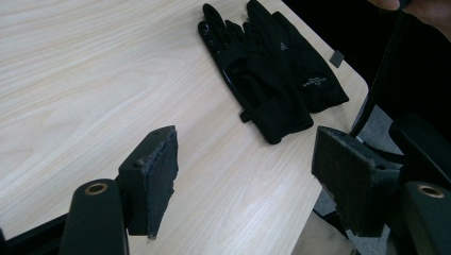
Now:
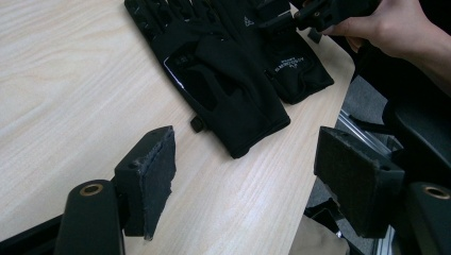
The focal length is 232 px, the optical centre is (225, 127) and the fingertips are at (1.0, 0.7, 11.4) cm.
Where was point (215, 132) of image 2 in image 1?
[257, 124]
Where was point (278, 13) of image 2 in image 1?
[307, 41]
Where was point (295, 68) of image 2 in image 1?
[318, 86]
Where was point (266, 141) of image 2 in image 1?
[293, 137]
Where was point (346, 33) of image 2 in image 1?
[362, 60]
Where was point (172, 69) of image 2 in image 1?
[229, 76]
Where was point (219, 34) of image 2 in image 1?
[263, 54]
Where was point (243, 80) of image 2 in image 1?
[279, 89]
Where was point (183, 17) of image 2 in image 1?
[238, 39]
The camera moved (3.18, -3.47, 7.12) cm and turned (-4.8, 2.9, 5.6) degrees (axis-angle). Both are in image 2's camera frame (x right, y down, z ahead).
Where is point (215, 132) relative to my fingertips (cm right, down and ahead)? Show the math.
In image 1: (257, 124)
Lens distortion: small
Without the rotation = (257, 124) rotated by (4.8, -2.9, -5.6) degrees = (244, 102)
Parallax in y = 102 - 132 = -30 px
Pixels from centre = 102 - 127 = -25 px
Depth = (focal length * move down - pixels from centre * move ahead) / parallax = (232 * (-3.47) - (-25) * 7.12) / (-30) = (-805.04 - (-178)) / (-30) = -627.04 / (-30) = 20.9 cm
Right of the camera = (x - centre x) * depth / focal length = (215 - 225) * 20.9 / 232 = -0.9 cm
Down from the camera = (y - centre y) * depth / focal length = (132 - 127) * 20.9 / 232 = 0.5 cm
From the fingertips = (right, down, depth) - fingertips = (-0.9, 0.5, 20.9) - (1.0, 0.7, 11.4) = (-1.9, -0.2, 9.5) cm
Between the fingers? no
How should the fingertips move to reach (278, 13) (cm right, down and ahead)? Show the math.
In image 1: (307, 41)
Lens distortion: small
Without the rotation = (307, 41) rotated by (4.8, -2.9, -5.6) degrees = (287, 12)
Parallax in x = 287 - 278 = 9 px, too small to triangulate
Depth by eye: about 30.1 cm
Right of the camera: about 6.9 cm
Down from the camera: about -15.0 cm
From the fingertips = (right, down, depth) - fingertips = (6.9, -15.0, 30.1) - (1.0, 0.7, 11.4) = (5.9, -15.7, 18.7) cm
Between the fingers? no
